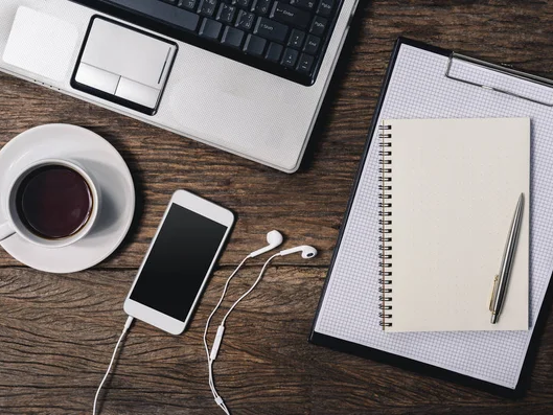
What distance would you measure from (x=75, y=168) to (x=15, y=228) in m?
0.09

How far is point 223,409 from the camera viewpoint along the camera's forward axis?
0.75m

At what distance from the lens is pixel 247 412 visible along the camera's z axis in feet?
2.49

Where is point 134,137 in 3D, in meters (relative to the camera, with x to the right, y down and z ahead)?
(-0.17, -0.08, 0.74)

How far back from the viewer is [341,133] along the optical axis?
2.41 ft

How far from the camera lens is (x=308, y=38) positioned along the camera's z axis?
665mm

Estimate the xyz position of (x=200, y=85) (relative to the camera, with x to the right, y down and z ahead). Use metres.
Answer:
(-0.08, -0.13, 0.68)

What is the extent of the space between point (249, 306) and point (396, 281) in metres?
0.18

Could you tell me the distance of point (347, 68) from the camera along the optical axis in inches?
28.7

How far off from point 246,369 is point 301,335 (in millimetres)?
79

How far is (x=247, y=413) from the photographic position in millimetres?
758

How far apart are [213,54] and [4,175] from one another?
0.28 meters

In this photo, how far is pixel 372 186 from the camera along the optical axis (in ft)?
2.36

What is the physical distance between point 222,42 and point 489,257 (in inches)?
15.0

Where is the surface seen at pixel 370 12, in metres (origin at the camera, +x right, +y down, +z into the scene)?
(0.11, -0.22, 0.72)

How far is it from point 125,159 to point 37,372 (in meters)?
0.28

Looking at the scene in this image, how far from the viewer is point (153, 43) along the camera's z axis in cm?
68

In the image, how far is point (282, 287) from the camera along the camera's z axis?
0.75 meters
